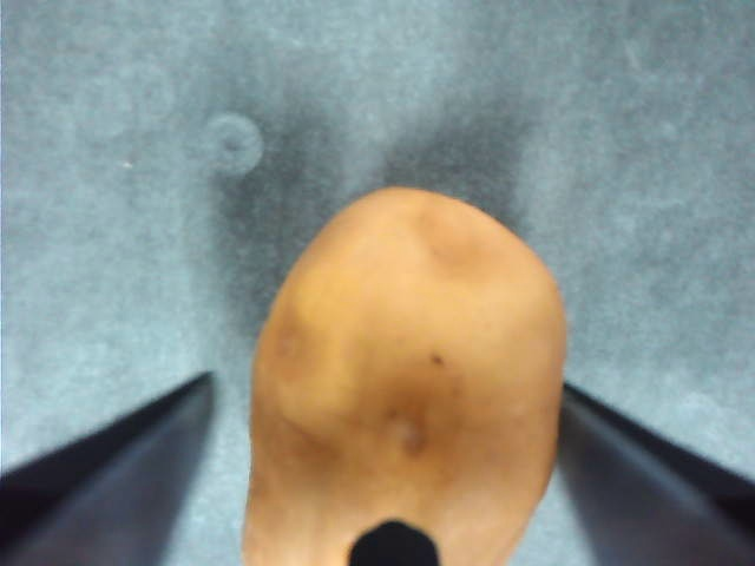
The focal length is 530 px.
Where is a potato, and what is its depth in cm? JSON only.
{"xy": [413, 342], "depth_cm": 9.2}
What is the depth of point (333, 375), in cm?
9.3
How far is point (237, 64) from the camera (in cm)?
14.1
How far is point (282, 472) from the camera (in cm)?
9.8
